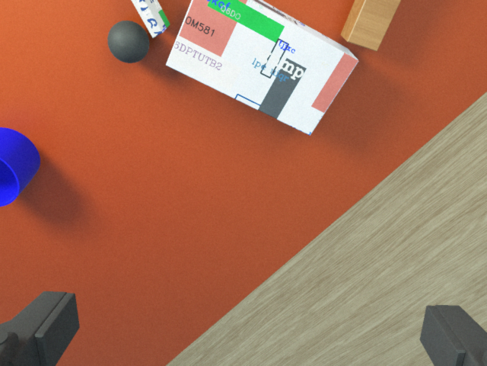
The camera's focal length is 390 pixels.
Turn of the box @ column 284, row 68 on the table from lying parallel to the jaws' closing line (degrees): 26
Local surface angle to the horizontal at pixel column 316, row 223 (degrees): 0
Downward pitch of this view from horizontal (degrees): 58
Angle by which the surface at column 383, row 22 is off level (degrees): 0
